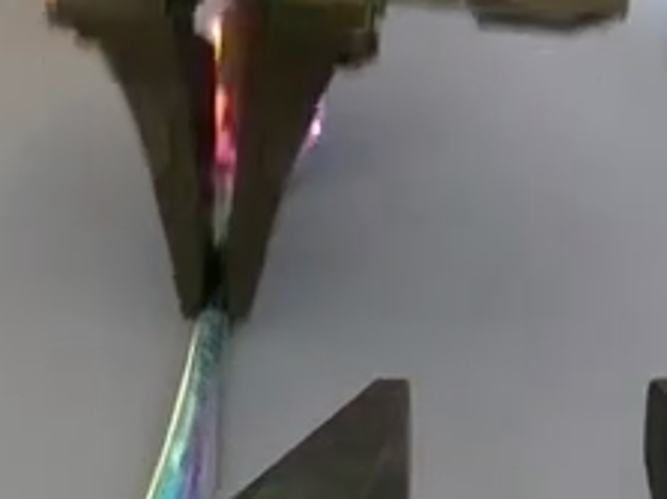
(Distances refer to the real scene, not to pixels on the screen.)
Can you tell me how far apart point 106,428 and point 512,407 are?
9.5 cm

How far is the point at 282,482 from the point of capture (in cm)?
7.9

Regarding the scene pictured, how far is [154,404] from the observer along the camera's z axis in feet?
0.773

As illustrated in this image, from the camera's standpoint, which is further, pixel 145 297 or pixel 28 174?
pixel 28 174

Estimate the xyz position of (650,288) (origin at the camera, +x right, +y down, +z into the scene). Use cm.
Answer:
(8.4, 1.0, 25.0)

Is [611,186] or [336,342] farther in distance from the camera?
[611,186]

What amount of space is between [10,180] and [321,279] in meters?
0.102

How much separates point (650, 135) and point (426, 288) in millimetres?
96

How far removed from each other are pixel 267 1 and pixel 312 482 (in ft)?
0.473

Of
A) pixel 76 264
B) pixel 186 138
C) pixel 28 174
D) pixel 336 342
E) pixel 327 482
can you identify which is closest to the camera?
pixel 327 482

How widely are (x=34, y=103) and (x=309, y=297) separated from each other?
12.8cm

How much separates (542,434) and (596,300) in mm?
46

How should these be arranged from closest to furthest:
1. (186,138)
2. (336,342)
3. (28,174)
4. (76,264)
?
(186,138) < (336,342) < (76,264) < (28,174)

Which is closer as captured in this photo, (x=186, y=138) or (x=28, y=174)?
(x=186, y=138)

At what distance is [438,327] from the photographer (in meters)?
0.246

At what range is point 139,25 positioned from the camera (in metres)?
0.206

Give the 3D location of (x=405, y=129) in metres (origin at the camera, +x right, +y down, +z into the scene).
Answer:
(0.023, -0.038, 0.304)

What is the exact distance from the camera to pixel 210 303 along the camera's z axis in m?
0.252

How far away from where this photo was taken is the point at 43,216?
285 mm

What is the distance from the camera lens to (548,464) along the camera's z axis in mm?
216

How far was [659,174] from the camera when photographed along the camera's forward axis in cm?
28.2

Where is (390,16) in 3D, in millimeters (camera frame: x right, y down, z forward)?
(21, -84, 351)

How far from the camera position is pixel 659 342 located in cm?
23.8
